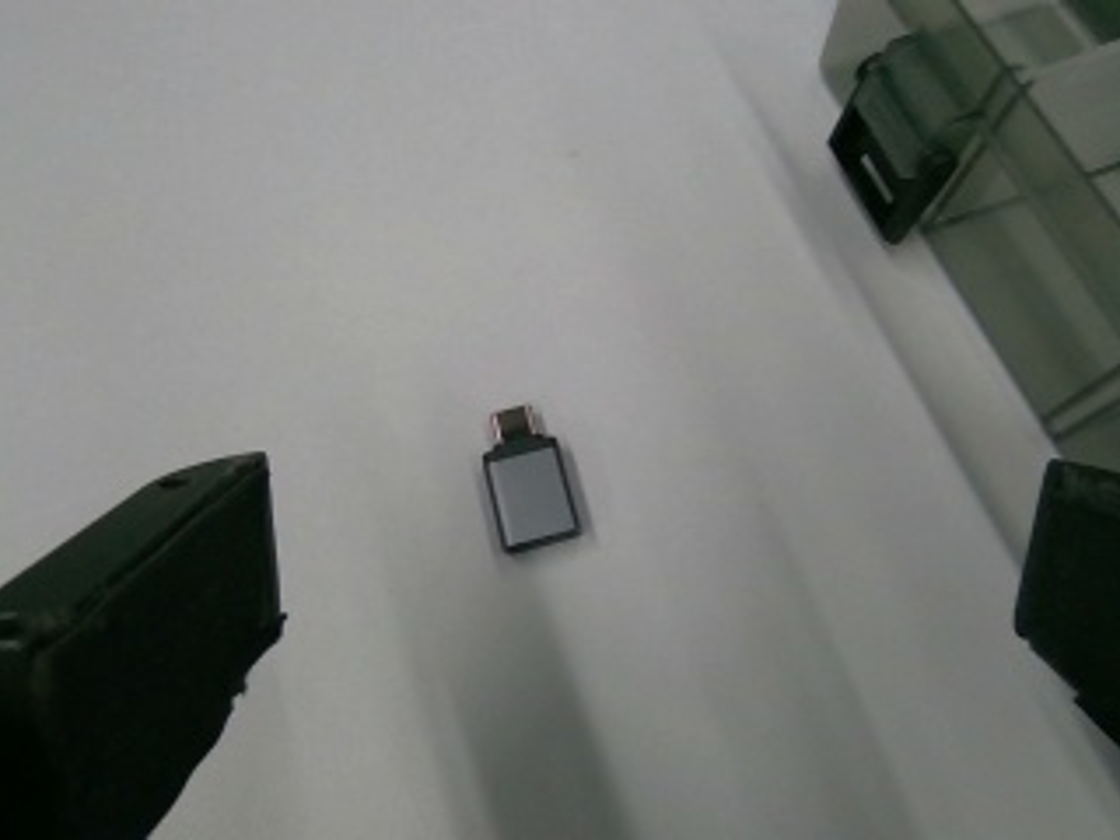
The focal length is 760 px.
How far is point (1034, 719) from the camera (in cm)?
12.6
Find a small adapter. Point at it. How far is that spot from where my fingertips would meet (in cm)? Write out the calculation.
Where the fingertips would meet: at (629, 464), depth ~ 11.2 cm
Small adapter: at (537, 516), depth ~ 13.6 cm
Ahead = object depth - fingertip depth = 13.6 - 11.2 = 2.4 cm
Right of the fingertips ~ -1.5 cm
Down from the fingertips ~ 1.1 cm
Distance = sqrt(ahead**2 + right**2 + down**2) = sqrt(2.4**2 + (-1.5)**2 + 1.1**2) = 3.0 cm
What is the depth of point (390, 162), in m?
0.17
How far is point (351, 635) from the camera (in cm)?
13.6
